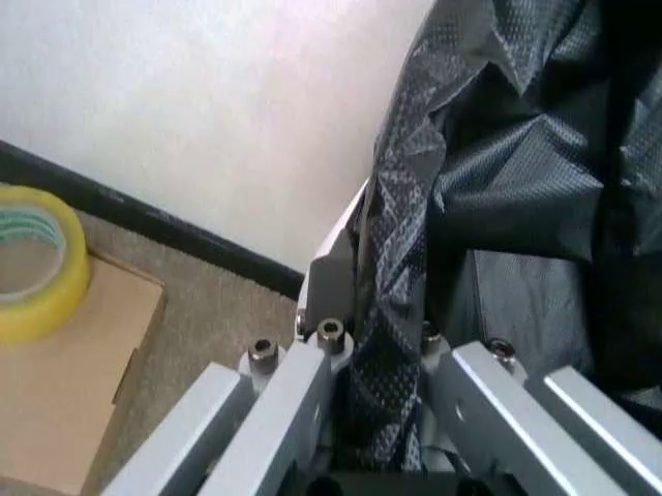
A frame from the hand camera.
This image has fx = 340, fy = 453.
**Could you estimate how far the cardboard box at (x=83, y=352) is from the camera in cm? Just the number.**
35.8

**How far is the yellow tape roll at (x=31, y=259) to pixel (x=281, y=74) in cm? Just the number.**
31.9

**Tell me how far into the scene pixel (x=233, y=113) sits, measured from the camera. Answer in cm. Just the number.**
37.1

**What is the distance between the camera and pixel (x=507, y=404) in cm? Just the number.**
6.8

